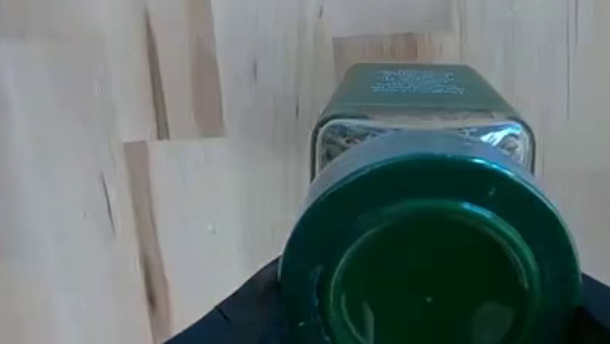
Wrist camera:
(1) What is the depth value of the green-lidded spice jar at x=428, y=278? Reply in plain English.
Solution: The camera sees the green-lidded spice jar at x=428, y=278 at a depth of 7.5 cm.
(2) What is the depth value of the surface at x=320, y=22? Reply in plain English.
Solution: The camera sees the surface at x=320, y=22 at a depth of 18.7 cm.
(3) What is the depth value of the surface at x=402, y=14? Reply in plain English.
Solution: The camera sees the surface at x=402, y=14 at a depth of 18.0 cm.
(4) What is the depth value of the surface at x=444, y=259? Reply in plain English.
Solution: The camera sees the surface at x=444, y=259 at a depth of 7.4 cm.
